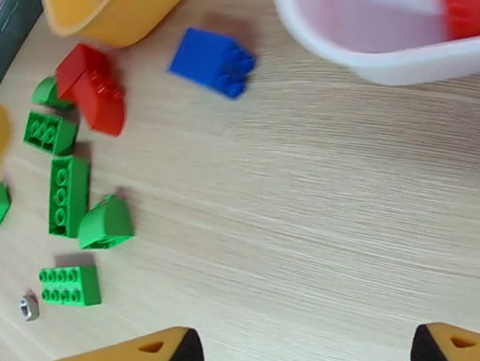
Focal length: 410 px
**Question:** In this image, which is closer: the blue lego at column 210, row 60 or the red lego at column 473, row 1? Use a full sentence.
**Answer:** Between the blue lego at column 210, row 60 and the red lego at column 473, row 1, the one that comes first in depth is the red lego.

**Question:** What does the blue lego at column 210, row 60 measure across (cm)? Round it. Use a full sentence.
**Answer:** The width across the blue lego at column 210, row 60 works out to 3 centimeters.

